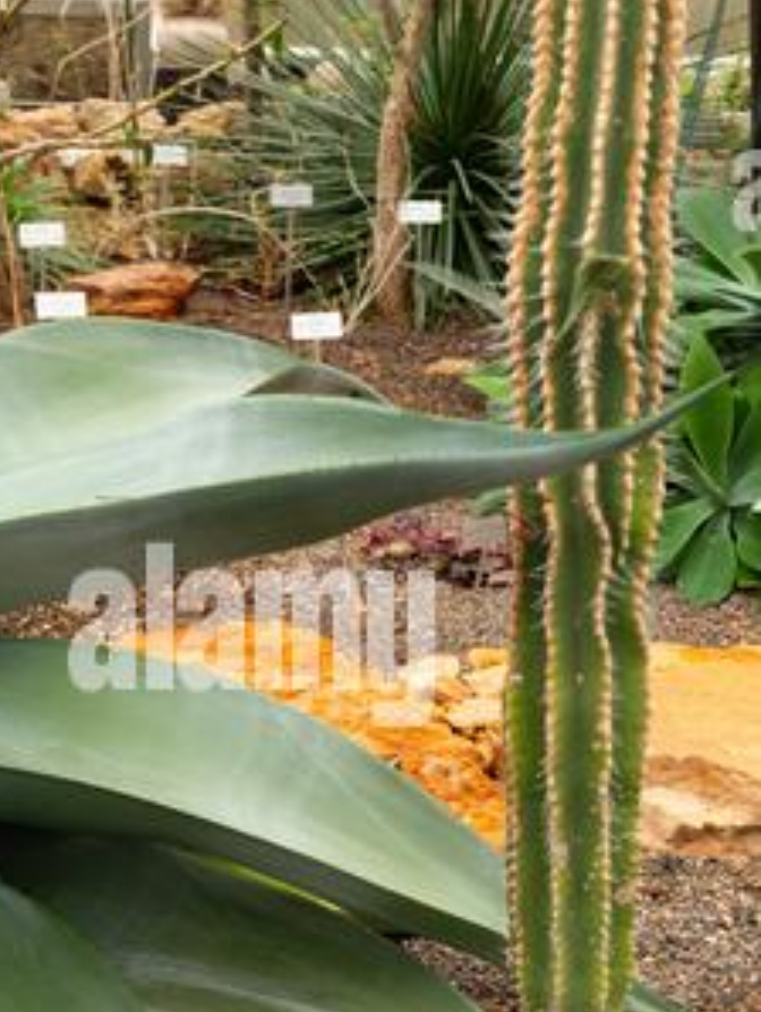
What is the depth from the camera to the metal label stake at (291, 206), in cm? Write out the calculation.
Edges: (289, 182), (289, 318)
Physical size across the view ~ 34.4 cm
Apparent size = 318 - 182 = 136 px
Focal length ~ 2300 px
Depth = focal length * physical size / apparent size = 2300 * 34.4 / 136 = 581.8 cm
